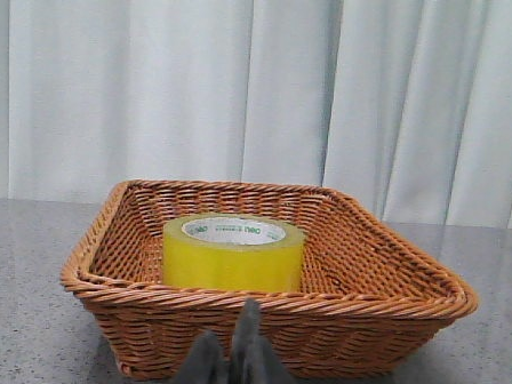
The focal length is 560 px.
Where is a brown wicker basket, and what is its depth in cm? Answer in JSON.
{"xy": [391, 298], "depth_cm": 30.9}
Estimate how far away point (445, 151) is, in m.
0.807
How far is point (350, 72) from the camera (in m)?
0.741
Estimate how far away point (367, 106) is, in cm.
76.0
